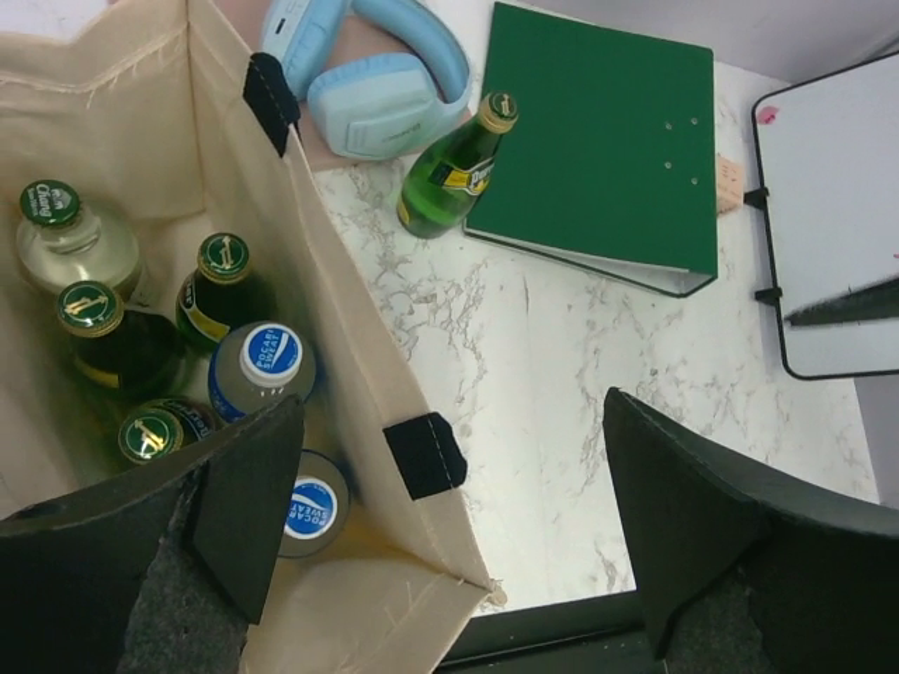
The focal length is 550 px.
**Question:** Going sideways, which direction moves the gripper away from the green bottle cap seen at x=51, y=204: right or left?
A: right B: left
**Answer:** A: right

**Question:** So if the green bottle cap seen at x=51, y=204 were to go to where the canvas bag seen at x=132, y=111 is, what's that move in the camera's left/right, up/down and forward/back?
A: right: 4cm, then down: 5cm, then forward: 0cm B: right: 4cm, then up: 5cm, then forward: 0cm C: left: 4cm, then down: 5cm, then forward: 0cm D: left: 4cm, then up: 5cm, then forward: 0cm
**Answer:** B: right: 4cm, then up: 5cm, then forward: 0cm

